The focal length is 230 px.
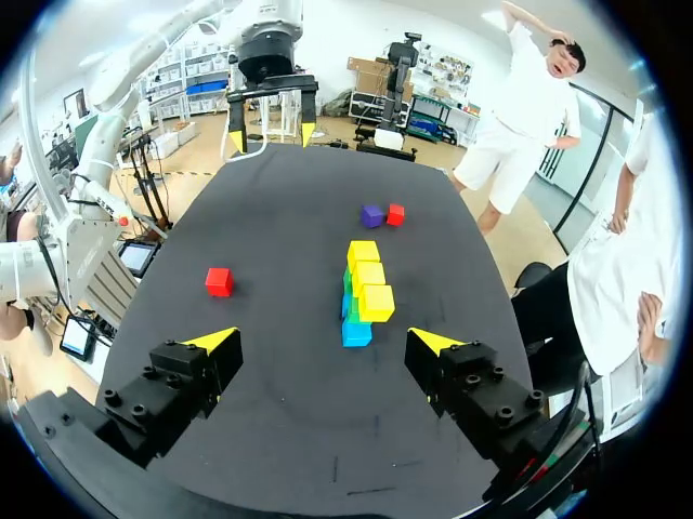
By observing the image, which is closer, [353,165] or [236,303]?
[236,303]

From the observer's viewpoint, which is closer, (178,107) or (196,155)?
(196,155)

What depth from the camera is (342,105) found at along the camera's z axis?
333.2 centimetres

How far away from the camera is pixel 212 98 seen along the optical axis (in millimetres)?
3069

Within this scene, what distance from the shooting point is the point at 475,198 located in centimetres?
218.2

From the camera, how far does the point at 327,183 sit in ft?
1.72

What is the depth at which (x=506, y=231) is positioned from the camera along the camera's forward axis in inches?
72.31

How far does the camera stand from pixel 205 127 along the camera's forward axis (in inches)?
111.85

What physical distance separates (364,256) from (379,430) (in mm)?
211

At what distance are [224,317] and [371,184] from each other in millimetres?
444

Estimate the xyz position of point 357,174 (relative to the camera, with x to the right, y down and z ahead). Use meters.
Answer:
(0.067, -0.201, 0.569)

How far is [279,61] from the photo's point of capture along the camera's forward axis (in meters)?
0.22

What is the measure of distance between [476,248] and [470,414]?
48.2 centimetres

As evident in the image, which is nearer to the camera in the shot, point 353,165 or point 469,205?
point 353,165

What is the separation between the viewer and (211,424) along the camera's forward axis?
178 mm

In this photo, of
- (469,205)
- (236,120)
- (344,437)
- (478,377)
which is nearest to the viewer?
(478,377)

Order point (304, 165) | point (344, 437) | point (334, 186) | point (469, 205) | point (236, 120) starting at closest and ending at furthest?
point (344, 437), point (236, 120), point (334, 186), point (304, 165), point (469, 205)

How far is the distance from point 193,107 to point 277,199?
176.99 inches

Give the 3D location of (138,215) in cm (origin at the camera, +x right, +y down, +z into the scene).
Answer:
(-66.3, -12.4, 56.8)

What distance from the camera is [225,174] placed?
518 millimetres

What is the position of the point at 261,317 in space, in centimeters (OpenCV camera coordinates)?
(-9.3, 8.7, 28.6)

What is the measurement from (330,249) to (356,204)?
0.15 meters

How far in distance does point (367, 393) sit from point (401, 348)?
7.7 centimetres
